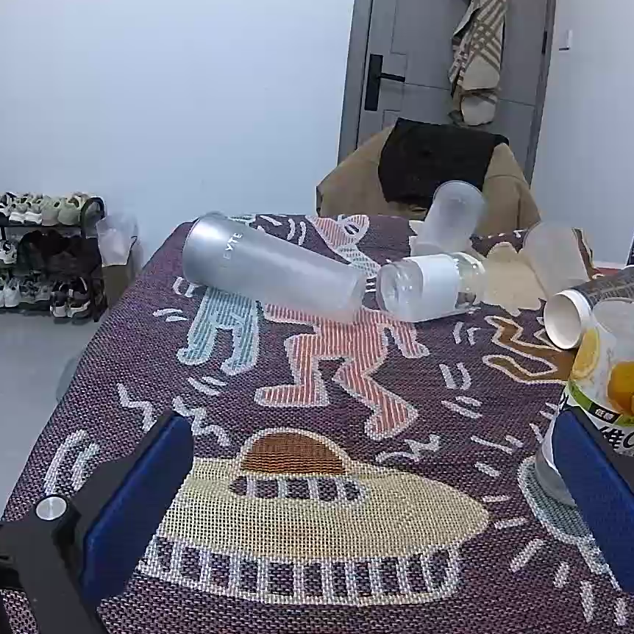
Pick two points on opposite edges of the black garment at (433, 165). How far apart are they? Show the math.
Real size ≈ 28.3 cm
Opposite edges: (380, 158), (485, 173)
Size in the image = sqrt((485 - 380)^2 + (173 - 158)^2) = 106 px
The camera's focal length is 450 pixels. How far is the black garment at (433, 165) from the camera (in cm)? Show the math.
Distance from the camera = focal length * real size / size in the image = 450 * 28.3 / 106 = 120.1 cm
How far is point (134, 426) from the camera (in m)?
0.279
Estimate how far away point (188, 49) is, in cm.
155.5
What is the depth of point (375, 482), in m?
0.273
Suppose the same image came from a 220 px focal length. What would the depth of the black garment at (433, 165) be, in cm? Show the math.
Distance from the camera = focal length * real size / size in the image = 220 * 28.3 / 106 = 58.7 cm
